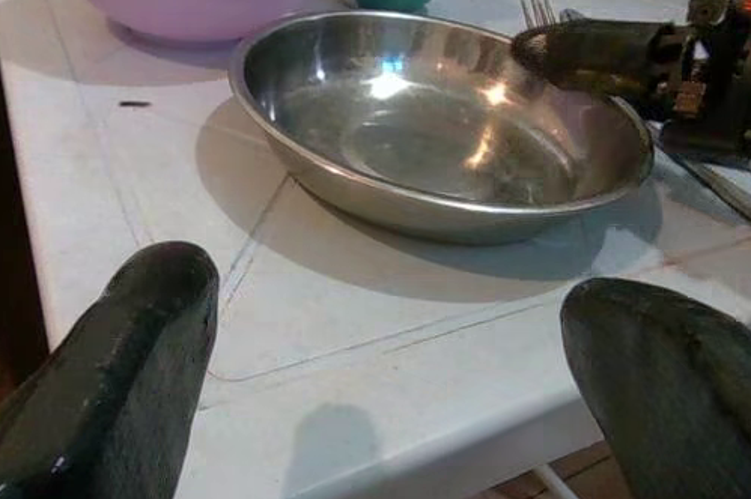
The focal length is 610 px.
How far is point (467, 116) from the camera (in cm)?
28.7
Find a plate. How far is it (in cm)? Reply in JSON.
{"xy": [441, 131], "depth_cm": 27.7}
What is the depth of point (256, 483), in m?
0.138
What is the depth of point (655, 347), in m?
0.078
